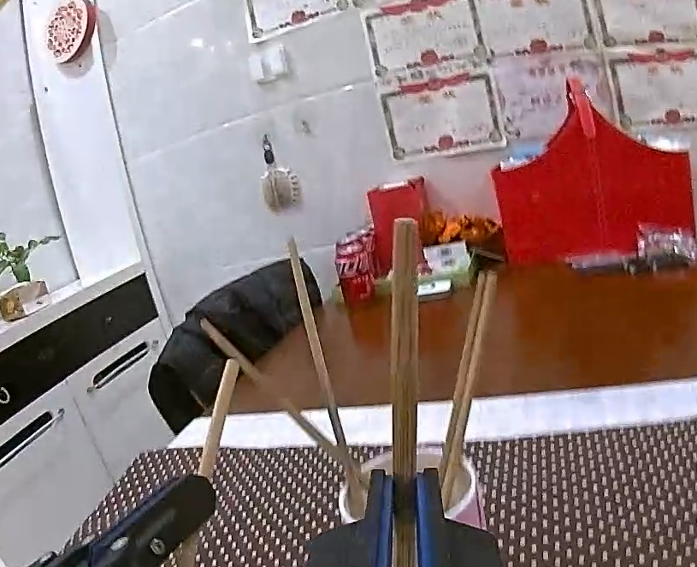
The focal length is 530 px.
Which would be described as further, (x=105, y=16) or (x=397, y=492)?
(x=105, y=16)

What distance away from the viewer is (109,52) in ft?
4.72

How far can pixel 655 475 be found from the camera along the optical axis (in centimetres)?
35.6

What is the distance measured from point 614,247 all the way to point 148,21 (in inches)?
55.27

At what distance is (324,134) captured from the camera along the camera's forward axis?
1311mm

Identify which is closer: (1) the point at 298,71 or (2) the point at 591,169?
(2) the point at 591,169

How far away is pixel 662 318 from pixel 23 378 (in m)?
1.33

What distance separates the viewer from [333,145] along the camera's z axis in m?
1.31

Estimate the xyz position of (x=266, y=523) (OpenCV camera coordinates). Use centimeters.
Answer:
(-7.8, 21.3, 43.7)

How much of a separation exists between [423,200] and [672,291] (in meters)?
0.63

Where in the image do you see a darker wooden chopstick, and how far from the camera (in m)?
(404, 354), 0.133 m

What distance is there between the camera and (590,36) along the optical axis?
40.53 inches

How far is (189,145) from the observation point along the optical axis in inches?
56.84

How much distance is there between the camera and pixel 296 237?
1418 millimetres

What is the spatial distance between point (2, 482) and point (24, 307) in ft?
1.43

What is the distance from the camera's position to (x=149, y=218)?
5.132ft

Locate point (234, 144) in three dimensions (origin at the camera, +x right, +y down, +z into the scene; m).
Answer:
(-0.315, -0.385, 1.397)

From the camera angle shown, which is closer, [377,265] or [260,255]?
[377,265]
